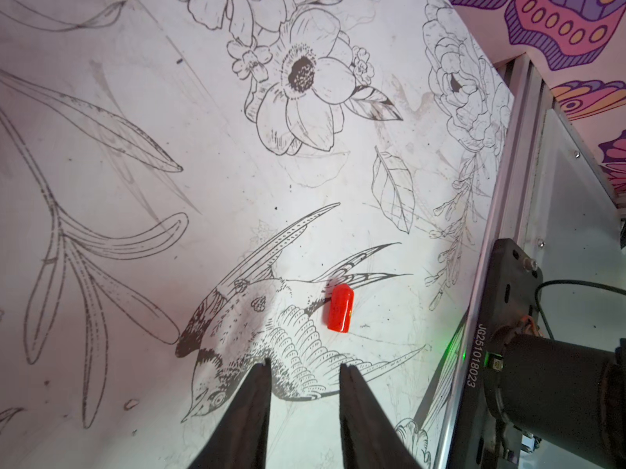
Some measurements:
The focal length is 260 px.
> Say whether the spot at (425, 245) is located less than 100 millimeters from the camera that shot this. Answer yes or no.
No
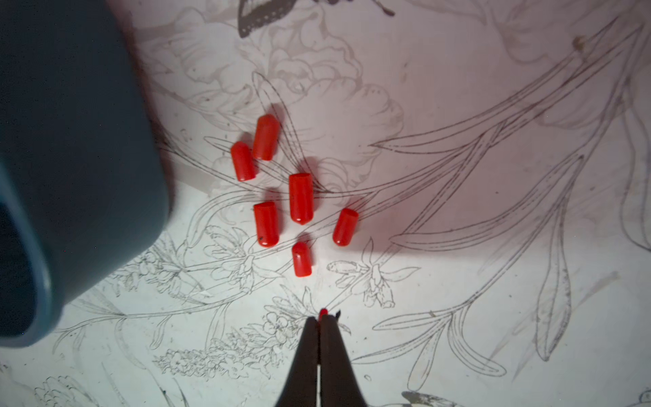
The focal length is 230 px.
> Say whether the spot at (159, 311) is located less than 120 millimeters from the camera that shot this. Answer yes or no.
No
